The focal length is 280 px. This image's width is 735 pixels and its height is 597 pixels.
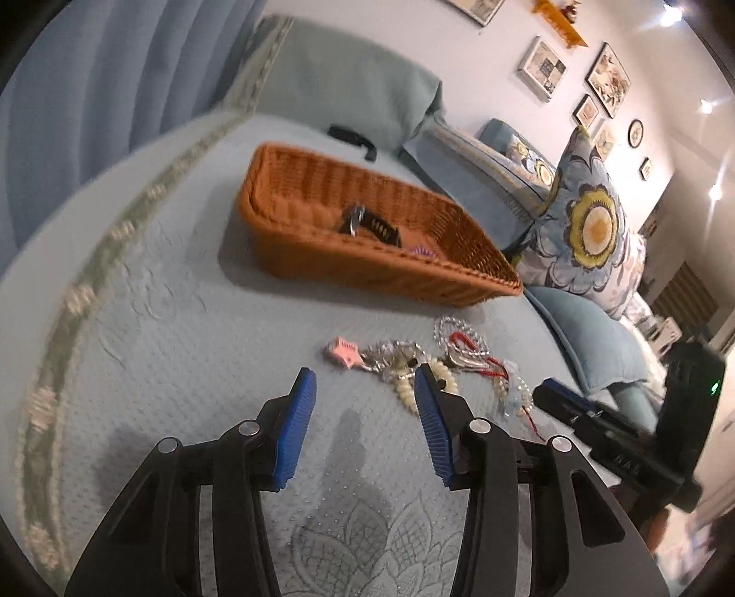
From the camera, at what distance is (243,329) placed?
17.5 cm

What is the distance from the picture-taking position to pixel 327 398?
167 mm

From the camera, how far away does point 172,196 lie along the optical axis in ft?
0.792

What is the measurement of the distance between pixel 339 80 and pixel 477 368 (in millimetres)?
1105

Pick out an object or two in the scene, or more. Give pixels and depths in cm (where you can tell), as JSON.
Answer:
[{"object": "purple coil bracelet", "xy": [421, 250]}, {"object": "red cord", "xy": [464, 342]}, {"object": "pink star clip", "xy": [341, 351], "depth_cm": 18.4}, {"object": "clear bead chain", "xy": [448, 323]}, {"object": "cream coil bracelet", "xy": [407, 392]}, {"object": "black strap", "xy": [351, 137], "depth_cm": 89.3}]

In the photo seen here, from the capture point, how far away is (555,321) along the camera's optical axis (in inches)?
18.51

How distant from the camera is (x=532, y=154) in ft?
3.703

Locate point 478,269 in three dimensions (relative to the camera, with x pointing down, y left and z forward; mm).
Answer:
(-43, -140, 333)

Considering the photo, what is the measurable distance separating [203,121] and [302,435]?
2.597 ft

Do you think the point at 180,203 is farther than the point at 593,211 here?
No

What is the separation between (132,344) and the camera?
12.7 centimetres

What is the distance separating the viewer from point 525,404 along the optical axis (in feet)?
0.787

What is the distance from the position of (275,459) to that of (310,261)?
0.505 feet

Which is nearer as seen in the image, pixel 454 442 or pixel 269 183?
pixel 454 442

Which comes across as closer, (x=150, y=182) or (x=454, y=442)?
(x=454, y=442)

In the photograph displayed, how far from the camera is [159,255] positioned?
182 mm

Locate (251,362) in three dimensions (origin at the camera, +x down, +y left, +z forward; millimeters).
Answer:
(36, 71, 161)

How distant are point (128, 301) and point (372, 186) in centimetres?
29.8
